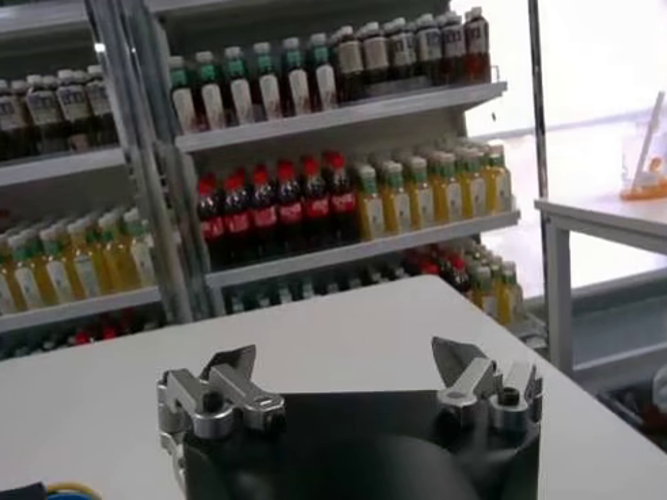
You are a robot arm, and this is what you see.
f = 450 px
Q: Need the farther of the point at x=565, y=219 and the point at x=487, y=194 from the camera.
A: The point at x=487, y=194.
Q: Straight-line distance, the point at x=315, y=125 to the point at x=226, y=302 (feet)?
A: 2.0 ft.
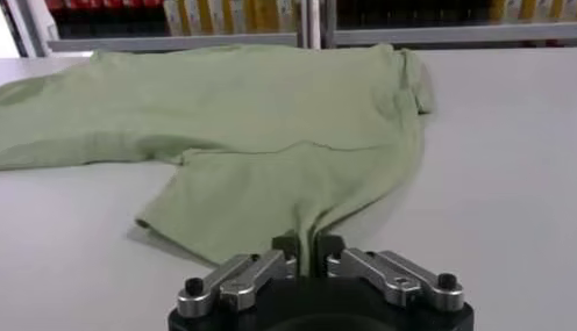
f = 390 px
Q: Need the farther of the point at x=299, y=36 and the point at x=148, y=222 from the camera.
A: The point at x=299, y=36.
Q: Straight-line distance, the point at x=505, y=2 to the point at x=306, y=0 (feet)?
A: 1.8 ft.
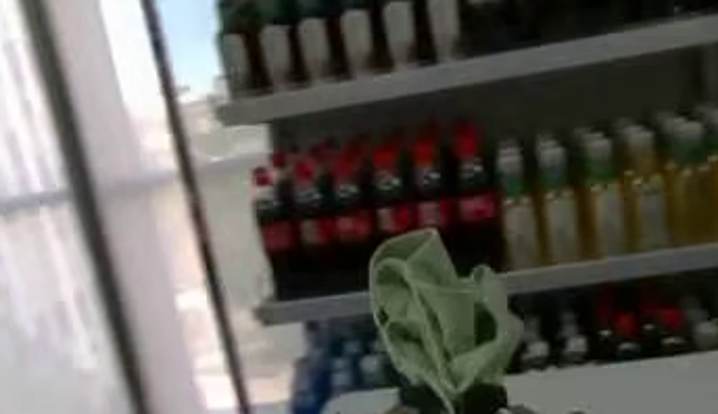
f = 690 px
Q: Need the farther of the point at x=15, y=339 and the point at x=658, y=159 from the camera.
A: The point at x=15, y=339.
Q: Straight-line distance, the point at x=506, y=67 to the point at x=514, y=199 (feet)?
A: 0.7 ft.
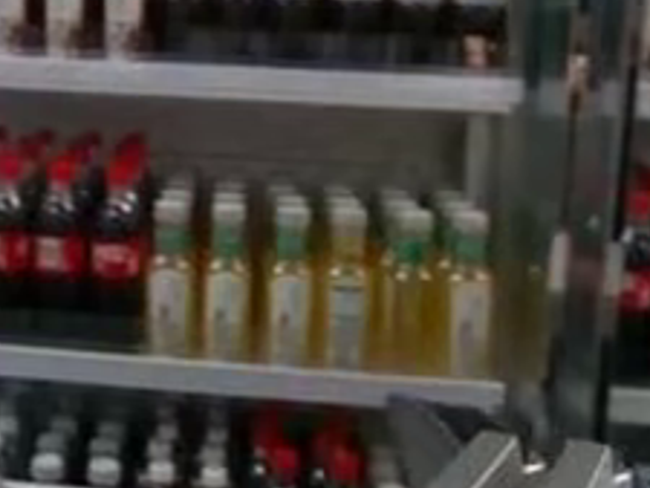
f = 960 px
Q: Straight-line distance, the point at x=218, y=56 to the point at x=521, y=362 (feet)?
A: 1.7 ft.
